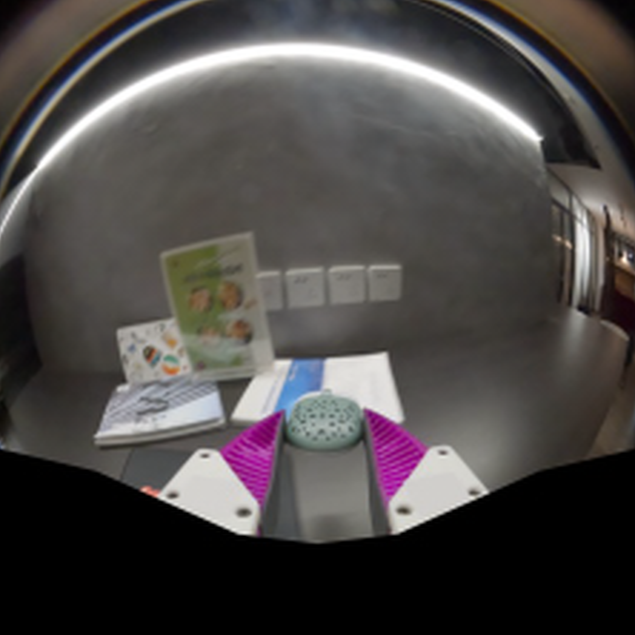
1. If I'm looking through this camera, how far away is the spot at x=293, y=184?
Estimated at 52.3 centimeters.
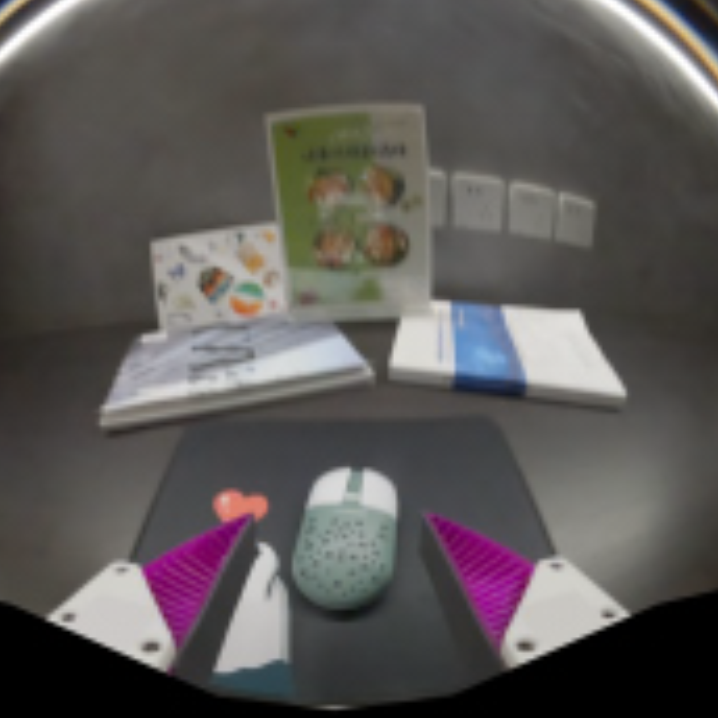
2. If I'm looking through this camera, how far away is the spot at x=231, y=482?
Estimated at 26.1 centimeters.
